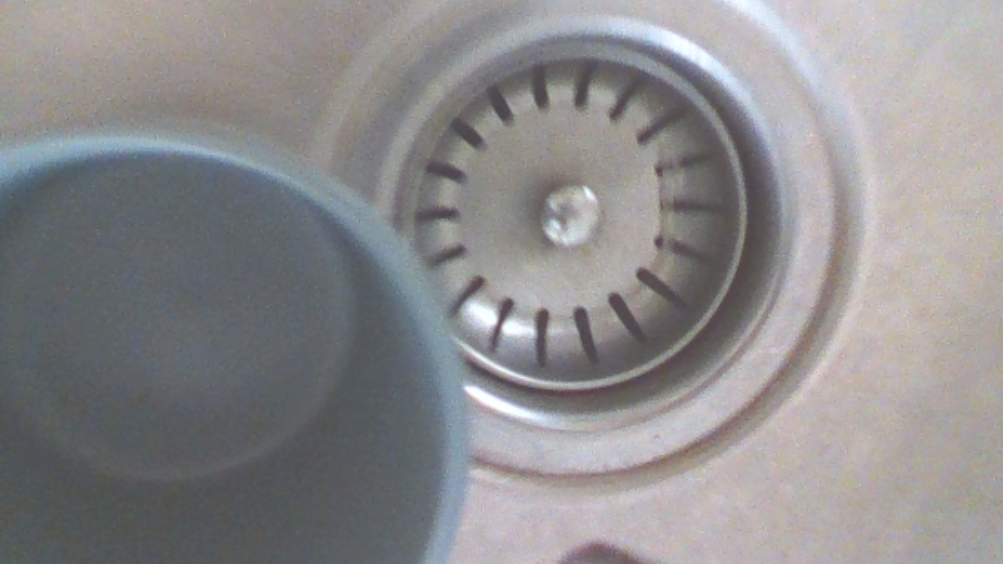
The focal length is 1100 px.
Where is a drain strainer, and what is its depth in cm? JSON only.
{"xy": [572, 221], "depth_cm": 24.3}
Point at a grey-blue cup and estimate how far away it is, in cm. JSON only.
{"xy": [151, 401], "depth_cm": 24.1}
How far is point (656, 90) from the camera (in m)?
0.239
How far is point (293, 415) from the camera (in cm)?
24.5
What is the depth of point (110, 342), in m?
0.237
